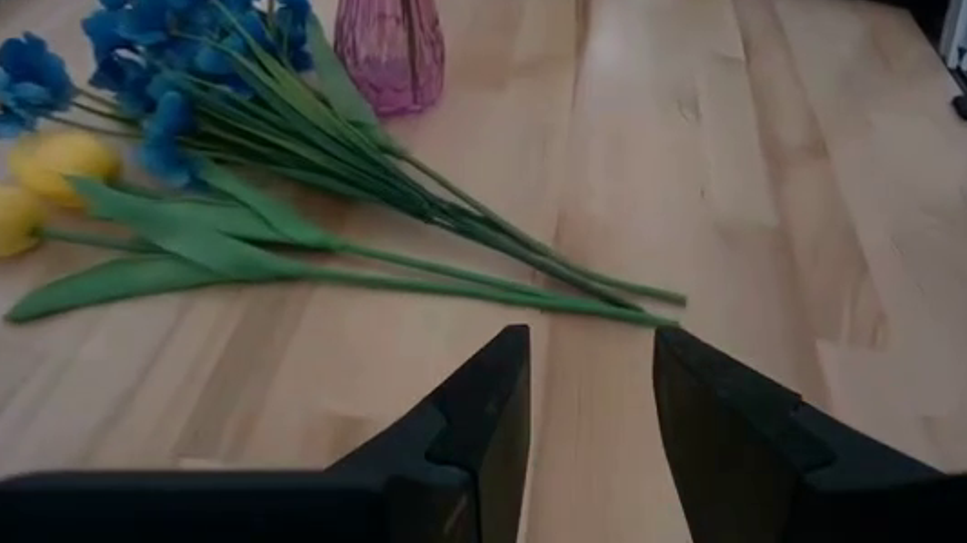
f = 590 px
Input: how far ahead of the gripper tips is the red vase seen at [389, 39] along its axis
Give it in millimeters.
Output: 265 millimeters
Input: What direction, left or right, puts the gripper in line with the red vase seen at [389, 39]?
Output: left
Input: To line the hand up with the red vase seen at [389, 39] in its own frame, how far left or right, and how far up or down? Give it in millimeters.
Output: 101 millimeters left, 57 millimeters up
